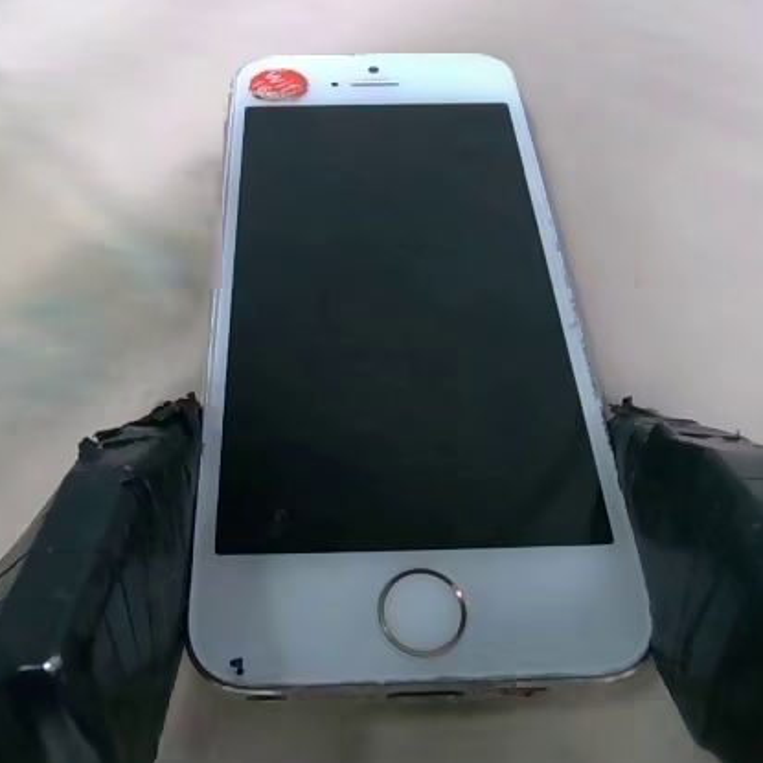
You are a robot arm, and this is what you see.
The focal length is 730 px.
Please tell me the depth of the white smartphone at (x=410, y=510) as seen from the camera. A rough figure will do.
It's 4 inches away.

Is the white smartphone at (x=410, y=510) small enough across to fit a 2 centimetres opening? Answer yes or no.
No

